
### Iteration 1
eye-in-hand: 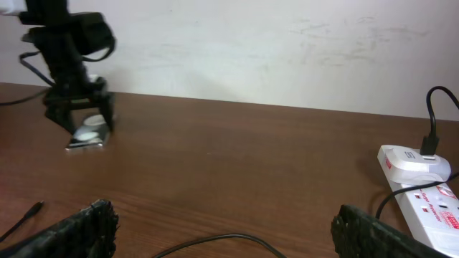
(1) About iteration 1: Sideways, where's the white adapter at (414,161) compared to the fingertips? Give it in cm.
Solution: Right by 24.6 centimeters

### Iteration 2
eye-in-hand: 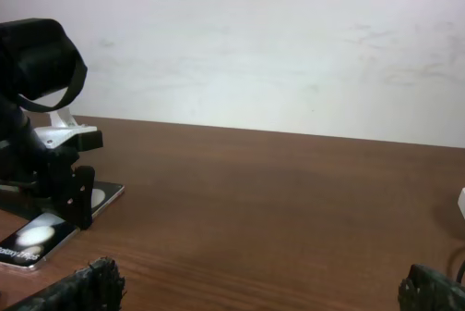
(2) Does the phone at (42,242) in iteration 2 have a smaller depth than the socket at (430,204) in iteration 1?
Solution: Nope

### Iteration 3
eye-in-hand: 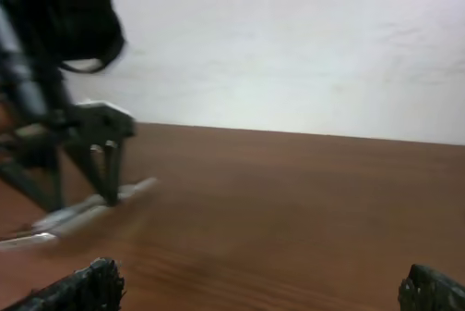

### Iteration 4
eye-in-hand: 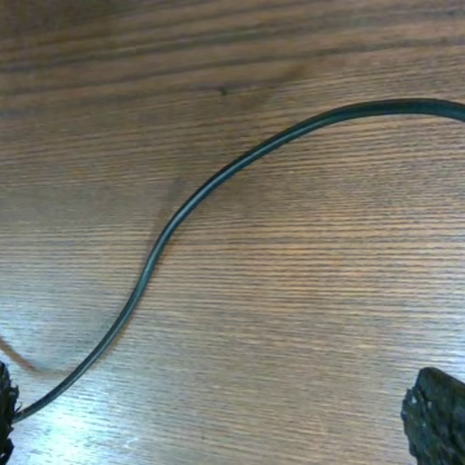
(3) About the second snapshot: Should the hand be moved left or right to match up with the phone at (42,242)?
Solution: Left
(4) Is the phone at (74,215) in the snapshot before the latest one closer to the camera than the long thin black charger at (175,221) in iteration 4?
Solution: Nope
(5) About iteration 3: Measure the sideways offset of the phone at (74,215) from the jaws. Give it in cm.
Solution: Left by 18.1 centimeters
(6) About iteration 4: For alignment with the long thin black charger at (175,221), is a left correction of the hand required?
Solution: Yep
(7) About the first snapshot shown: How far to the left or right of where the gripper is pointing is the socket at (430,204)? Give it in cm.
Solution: Right by 24.8 centimeters
